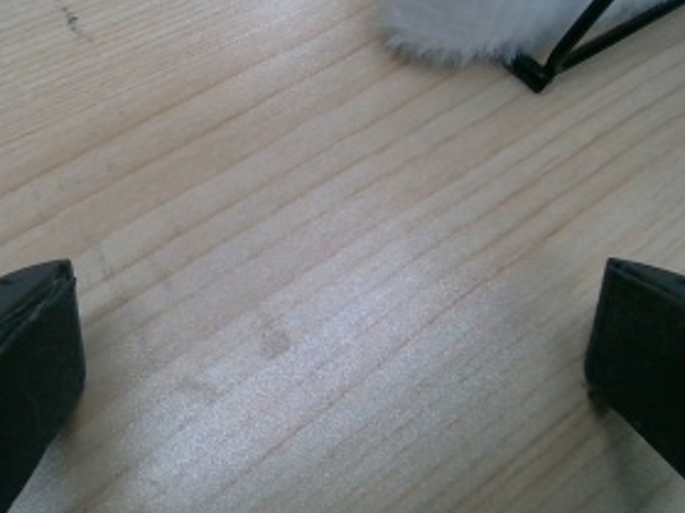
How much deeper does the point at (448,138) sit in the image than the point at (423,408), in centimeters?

~3 cm

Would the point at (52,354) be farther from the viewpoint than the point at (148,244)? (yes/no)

No

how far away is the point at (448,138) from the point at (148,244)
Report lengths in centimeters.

~7 cm

